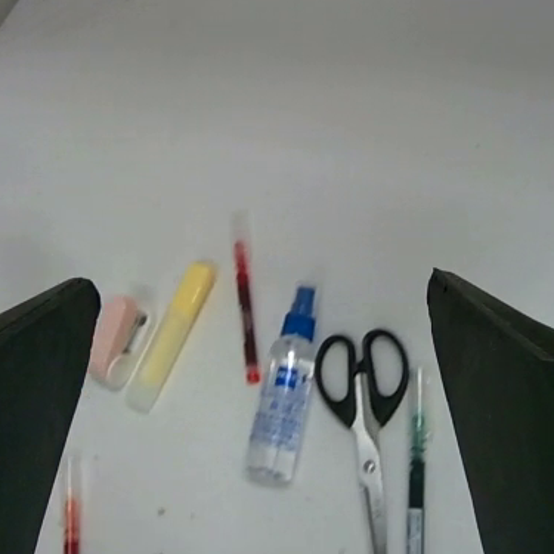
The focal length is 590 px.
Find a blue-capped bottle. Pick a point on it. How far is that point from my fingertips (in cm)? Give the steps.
Where the fingertips would meet: pixel (261, 287), depth ≈ 14.9 cm
Blue-capped bottle: pixel (271, 455), depth ≈ 36.3 cm
Forward = object depth − fingertip depth = 36.3 − 14.9 = 21.4 cm
Right of the fingertips ≈ -0.2 cm
Down from the fingertips ≈ 13.3 cm
Total distance = √(forward² + right² + down²) = √(21.4² + (-0.2)² + 13.3²) = 25.2 cm
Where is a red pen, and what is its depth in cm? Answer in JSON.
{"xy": [241, 256], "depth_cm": 46.7}
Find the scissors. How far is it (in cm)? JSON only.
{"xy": [365, 408], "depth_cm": 37.8}
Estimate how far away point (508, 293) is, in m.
0.383
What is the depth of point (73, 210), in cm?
56.1
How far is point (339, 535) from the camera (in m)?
0.352
